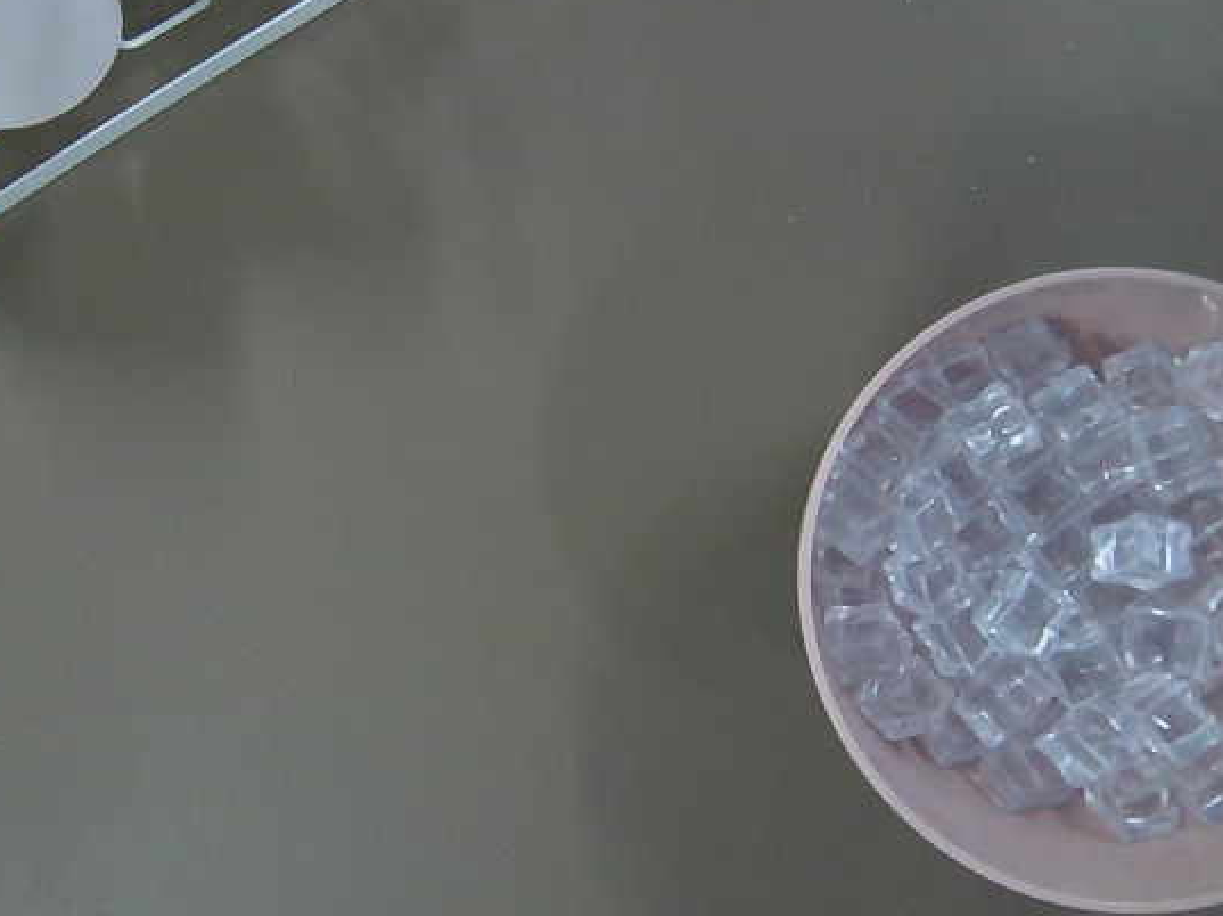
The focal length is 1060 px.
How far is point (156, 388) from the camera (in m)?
0.440
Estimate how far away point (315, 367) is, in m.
0.437
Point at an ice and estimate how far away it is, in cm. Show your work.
Pixel: (1139, 552)
Endpoints: (1094, 551), (1187, 551)
Size in pixels = 1187 - 1094 = 93 px
True size ~ 3.2 cm
Depth = focal length * true size / size in pixels = 1060 * 3.2 / 93 = 36.5 cm
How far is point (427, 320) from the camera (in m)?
0.436
